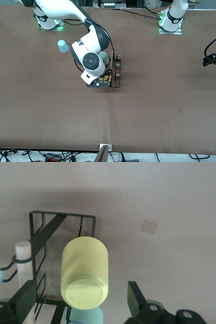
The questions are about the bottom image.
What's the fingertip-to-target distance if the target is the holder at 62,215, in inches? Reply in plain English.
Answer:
The gap between the jaw tips and the holder at 62,215 is about 6.6 in.
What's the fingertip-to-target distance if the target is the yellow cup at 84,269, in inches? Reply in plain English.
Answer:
The gap between the jaw tips and the yellow cup at 84,269 is about 1.4 in.
